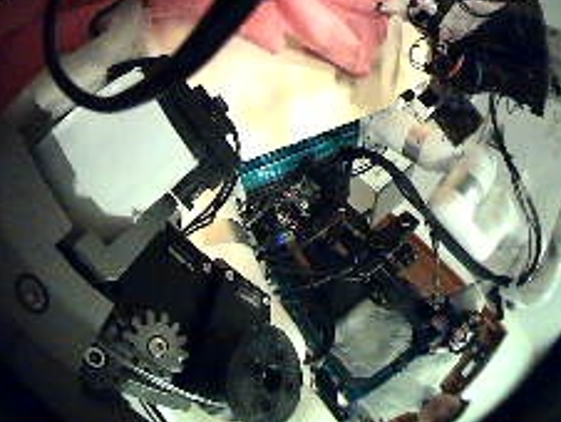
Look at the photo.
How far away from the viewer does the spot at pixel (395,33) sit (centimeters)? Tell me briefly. The spot at pixel (395,33) has a depth from the camera of 22.4 centimetres.
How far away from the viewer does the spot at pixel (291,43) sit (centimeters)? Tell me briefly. The spot at pixel (291,43) has a depth from the camera of 18.4 centimetres.
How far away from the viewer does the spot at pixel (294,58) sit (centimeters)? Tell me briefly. The spot at pixel (294,58) has a depth from the camera of 20.2 centimetres.
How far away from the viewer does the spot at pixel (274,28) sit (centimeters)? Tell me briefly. The spot at pixel (274,28) has a depth from the camera of 15.5 centimetres.
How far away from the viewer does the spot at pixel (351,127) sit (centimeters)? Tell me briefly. The spot at pixel (351,127) has a depth from the camera of 41.5 centimetres.
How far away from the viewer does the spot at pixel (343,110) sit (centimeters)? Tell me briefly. The spot at pixel (343,110) has a depth from the camera of 31.0 centimetres.
